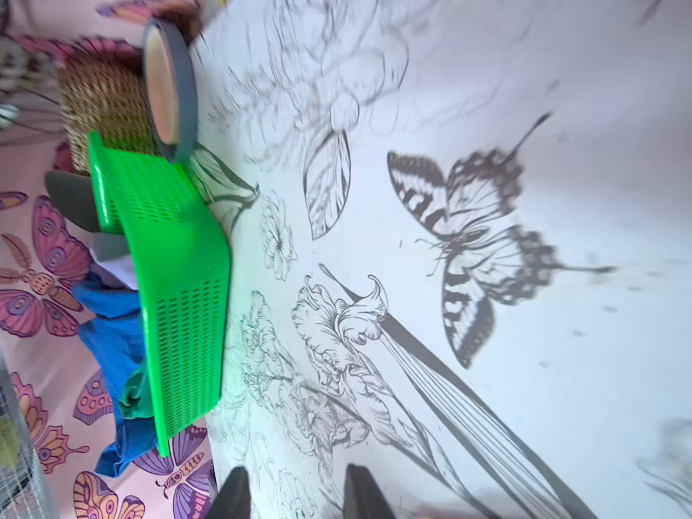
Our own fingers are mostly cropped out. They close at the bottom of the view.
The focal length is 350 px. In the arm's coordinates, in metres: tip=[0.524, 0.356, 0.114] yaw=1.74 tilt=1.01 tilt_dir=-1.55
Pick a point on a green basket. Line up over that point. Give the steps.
Green basket: at (150, 205)
Where the gripper would land: (496, 379)
Offset right in the picture: about -0.303 m
Offset up in the picture: about 0.039 m
Picture right, in the arm's axes = (cos(yaw), sin(yaw)) = (cos(1.74), sin(1.74)) = (-0.168, 0.986)
Picture up, in the arm's axes = (-sin(yaw), cos(yaw)) = (-0.986, -0.168)
Move = offset right * picture right + offset up * picture up = -0.303 * (-0.168, 0.986) + 0.039 * (-0.986, -0.168) = (0.012, -0.305) m
Goal = tip + move = (0.524, 0.356) + (0.012, -0.305) = (0.536, 0.051) m
Distance to move = sqrt(0.012^2 + (-0.305)^2) = 0.305 m
Lined up to begin with (within 0.02 m)? 0.305 >= 0.02, so no
